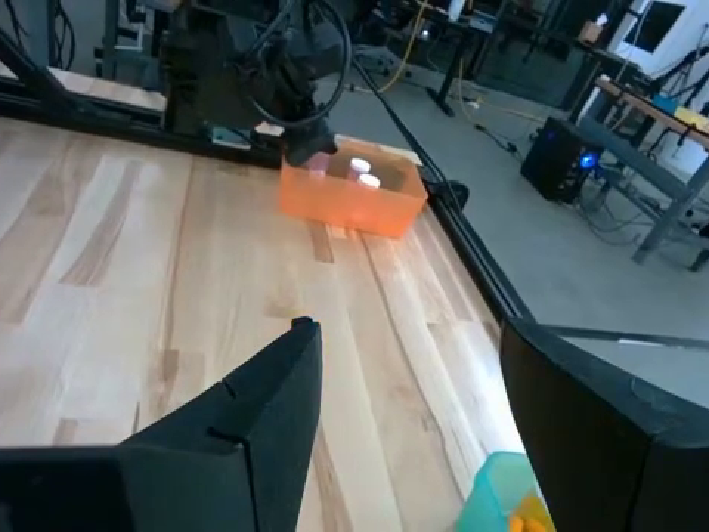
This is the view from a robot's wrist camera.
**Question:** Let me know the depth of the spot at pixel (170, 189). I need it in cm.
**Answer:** About 56.1 centimetres

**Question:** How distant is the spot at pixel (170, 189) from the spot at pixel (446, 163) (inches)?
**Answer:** About 119.9 inches

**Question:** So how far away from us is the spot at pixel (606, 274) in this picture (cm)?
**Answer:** About 273.4 centimetres

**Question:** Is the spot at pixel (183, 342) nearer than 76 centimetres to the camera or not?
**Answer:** Yes

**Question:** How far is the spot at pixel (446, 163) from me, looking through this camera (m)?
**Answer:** About 3.404 metres

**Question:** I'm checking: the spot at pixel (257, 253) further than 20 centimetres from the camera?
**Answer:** Yes

